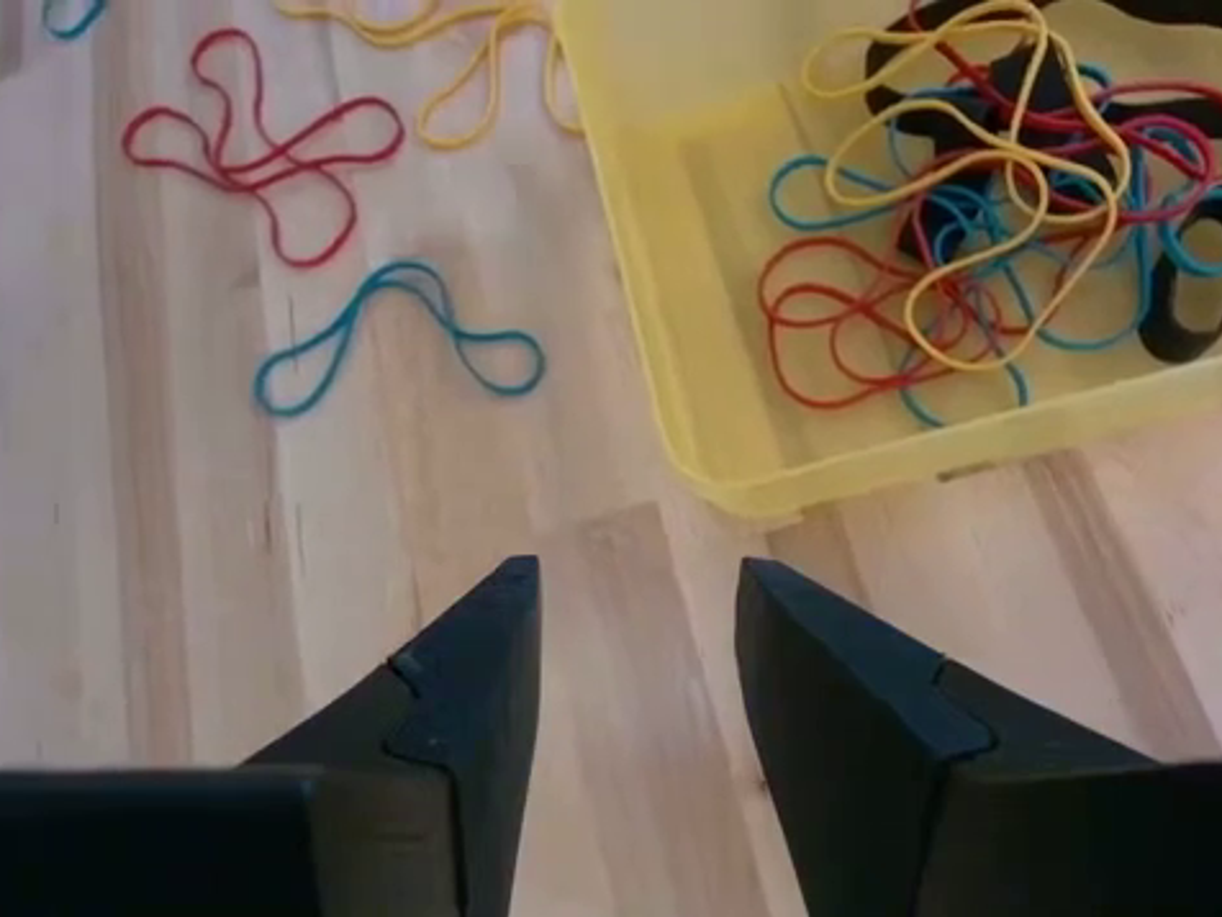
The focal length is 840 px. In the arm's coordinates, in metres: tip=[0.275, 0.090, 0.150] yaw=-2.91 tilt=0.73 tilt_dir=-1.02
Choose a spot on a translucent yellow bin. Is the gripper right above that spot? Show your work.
Translucent yellow bin: at (699, 114)
Where the gripper would land: (750, 683)
Error right in the picture ≈ -0.006 m
Error up in the picture ≈ 0.213 m
Picture right, in the arm's axes = (cos(yaw), sin(yaw)) = (cos(-2.91), sin(-2.91)) = (-0.973, -0.230)
Picture up, in the arm's axes = (-sin(yaw), cos(yaw)) = (0.230, -0.973)
Move = error right × picture right + error up × picture up = -0.006 × (-0.973, -0.230) + 0.213 × (0.230, -0.973) = (0.055, -0.206) m
Target = tip + move = (0.275, 0.090) + (0.055, -0.206) = (0.330, -0.116) m
Distance to move = √(0.055² + (-0.206)²) = 0.213 m
Lined up (within 0.02 m)? 0.213 ≥ 0.02, so no
